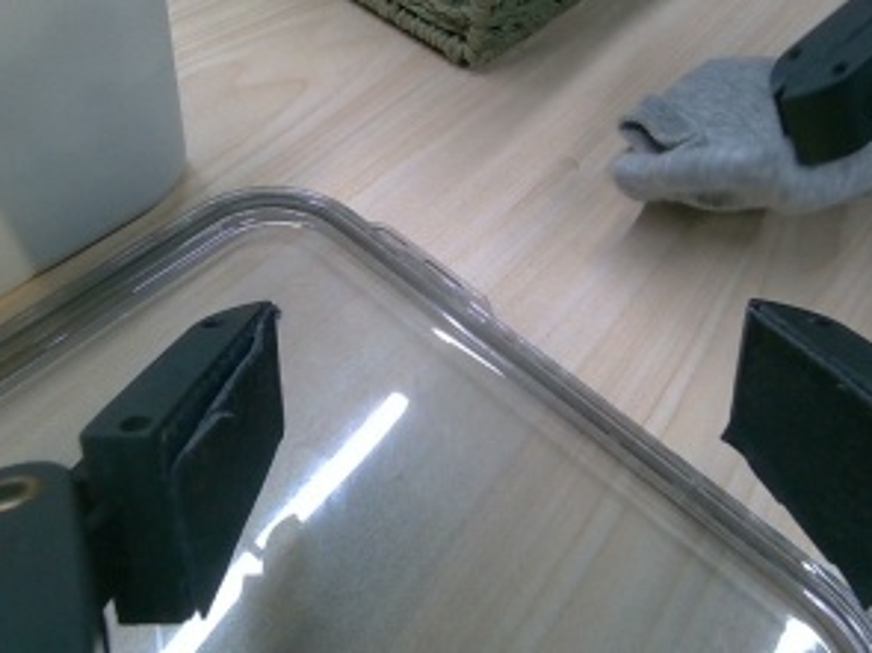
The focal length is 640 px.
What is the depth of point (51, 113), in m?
0.128
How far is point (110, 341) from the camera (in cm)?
15.0
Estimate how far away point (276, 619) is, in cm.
12.3
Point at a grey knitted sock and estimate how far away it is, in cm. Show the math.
Pixel: (710, 158)
Edges: (757, 207), (763, 59)
Size in pixels = √((763 − 757)² + (207 − 59)²) = 148 px
Real size ≈ 3.9 cm
Depth = focal length × real size ÷ size in pixels = 640 × 3.9 ÷ 148 = 16.9 cm
